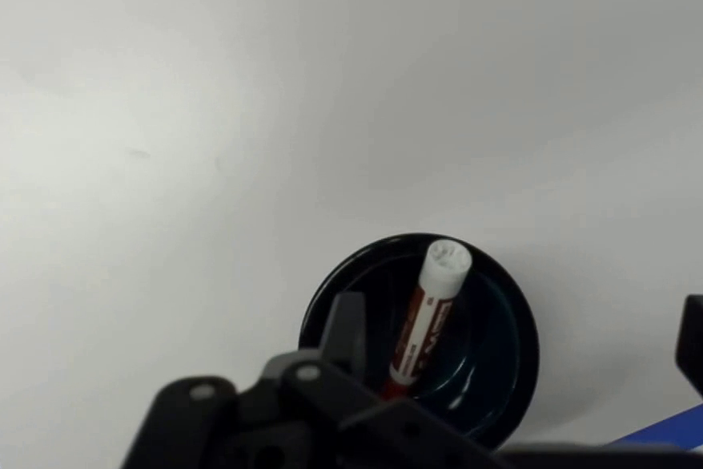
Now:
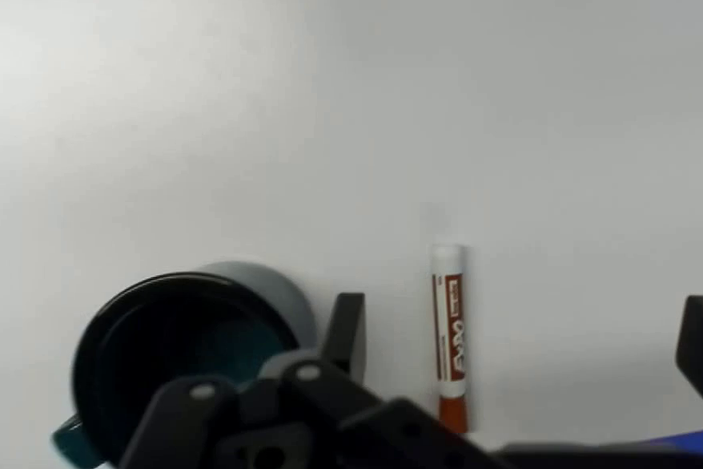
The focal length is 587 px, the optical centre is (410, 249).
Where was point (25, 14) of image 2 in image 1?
[160, 44]
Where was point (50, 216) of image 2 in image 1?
[216, 242]
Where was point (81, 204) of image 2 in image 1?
[246, 224]
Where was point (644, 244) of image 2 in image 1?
out of view
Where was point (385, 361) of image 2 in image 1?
[575, 322]
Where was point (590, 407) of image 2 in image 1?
out of view
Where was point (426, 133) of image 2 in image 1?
[569, 85]
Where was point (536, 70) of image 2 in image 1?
[660, 4]
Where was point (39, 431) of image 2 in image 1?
out of view
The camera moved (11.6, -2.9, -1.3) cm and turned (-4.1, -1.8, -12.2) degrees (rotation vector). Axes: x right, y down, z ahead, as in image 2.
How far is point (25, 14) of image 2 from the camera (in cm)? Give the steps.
In image 1: (160, 44)
Lens distortion: small
With the camera's turn undone = (160, 44) rotated by (4.1, 1.8, 12.2) degrees = (228, -49)
Disparity in x = 228 - 25 = 203 px
Pixels from centre = 228 - 410 = -182 px
Depth = (focal length · move right - pixels from centre · move ahead) / disparity = (587 · 11.6 - (-182) · (-1.3)) / 203 = (6809.2 - 236.6) / 203 = 6572.6 / 203 = 32.4 cm
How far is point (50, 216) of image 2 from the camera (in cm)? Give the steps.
In image 1: (216, 242)
Lens distortion: small
With the camera's turn undone = (216, 242) rotated by (4.1, 1.8, 12.2) degrees = (245, 162)
Disparity in x = 245 - 50 = 195 px
Pixels from centre = 245 - 410 = -165 px
Depth = (focal length · move right - pixels from centre · move ahead) / disparity = (587 · 11.6 - (-165) · (-1.3)) / 195 = (6809.2 - 214.5) / 195 = 6594.7 / 195 = 33.8 cm
